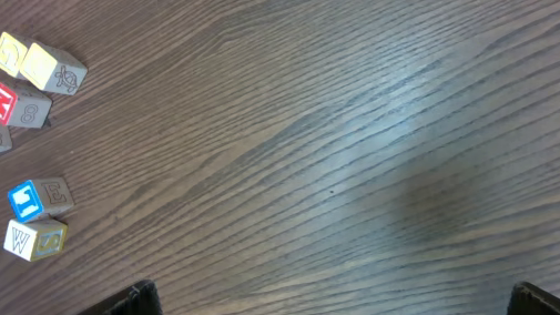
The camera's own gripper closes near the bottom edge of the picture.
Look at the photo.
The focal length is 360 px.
[INFO] fingertip-to-cream hammer-marked cube seen at (13,44) lateral offset (cm): 27.0 to the left
[INFO] left or right from the fingertips to the pale block seen at (18,104): left
[INFO] fingertip distance (the blue-printed cube seen at (40,199)) (cm): 32.7
[INFO] the cream hammer-marked cube seen at (13,44) up/down offset (gripper frame) (cm): 4.2 up
